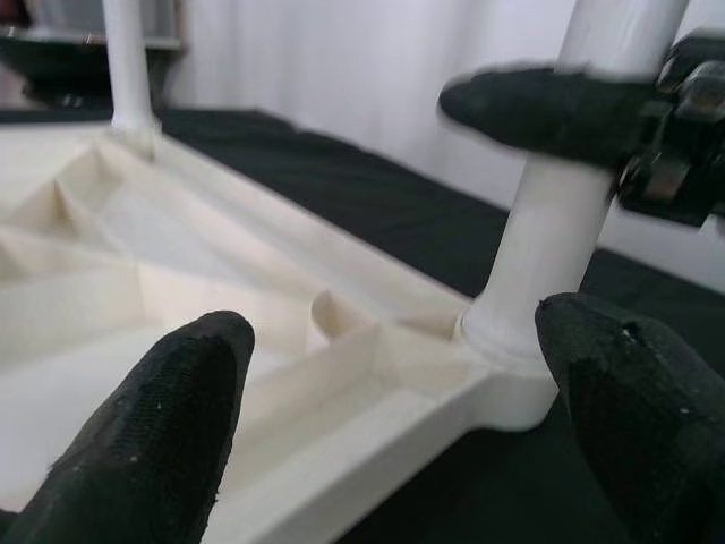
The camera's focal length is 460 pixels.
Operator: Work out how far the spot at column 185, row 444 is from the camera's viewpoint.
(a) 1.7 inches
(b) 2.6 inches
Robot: b
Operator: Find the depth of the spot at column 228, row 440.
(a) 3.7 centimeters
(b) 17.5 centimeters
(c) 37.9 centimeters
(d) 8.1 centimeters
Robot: d
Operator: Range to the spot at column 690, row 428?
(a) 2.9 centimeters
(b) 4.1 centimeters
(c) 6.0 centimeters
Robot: c
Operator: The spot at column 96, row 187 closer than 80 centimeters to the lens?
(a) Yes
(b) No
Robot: a
